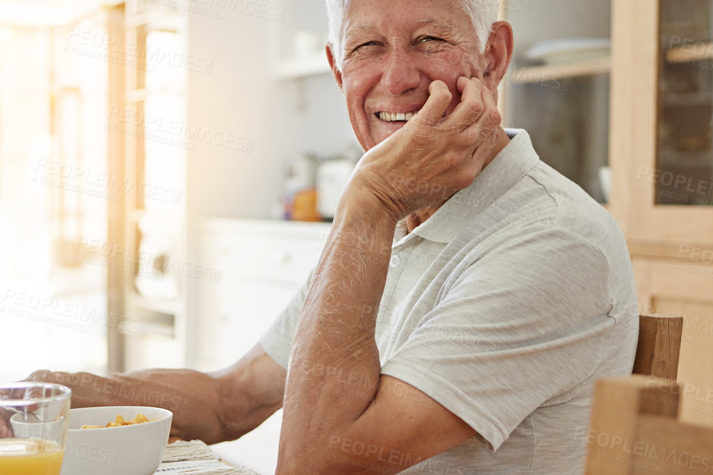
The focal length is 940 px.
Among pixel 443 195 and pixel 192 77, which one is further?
pixel 192 77

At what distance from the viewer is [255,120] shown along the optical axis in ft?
12.4

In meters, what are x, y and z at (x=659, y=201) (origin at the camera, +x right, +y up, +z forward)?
(0.62, 0.07, 1.90)

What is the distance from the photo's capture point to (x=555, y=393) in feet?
3.04

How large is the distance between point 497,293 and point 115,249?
4.15 metres

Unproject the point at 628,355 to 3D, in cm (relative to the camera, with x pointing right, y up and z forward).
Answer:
(29, -12, 98)

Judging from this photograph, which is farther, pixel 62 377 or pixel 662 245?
pixel 662 245

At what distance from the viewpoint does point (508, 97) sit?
2318 mm

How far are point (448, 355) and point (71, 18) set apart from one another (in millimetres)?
6251

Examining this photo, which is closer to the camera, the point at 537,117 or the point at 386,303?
the point at 386,303

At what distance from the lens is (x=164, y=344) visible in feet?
13.7

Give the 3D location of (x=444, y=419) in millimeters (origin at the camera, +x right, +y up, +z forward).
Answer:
(81, -167, 857)

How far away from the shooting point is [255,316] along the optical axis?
3269 millimetres

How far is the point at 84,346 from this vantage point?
5479mm

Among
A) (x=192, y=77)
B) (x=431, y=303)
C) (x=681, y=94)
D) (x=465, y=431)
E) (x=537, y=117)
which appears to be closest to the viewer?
(x=465, y=431)

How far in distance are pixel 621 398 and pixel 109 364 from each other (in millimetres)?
4453

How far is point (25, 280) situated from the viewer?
279 inches

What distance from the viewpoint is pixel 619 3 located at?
1.99 meters

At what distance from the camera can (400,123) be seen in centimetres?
122

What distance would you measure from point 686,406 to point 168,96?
3.02 m

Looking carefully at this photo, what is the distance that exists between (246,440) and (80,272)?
3.28 meters

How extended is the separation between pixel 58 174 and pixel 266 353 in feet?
19.4

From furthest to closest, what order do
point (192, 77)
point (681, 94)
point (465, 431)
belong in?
point (192, 77) → point (681, 94) → point (465, 431)
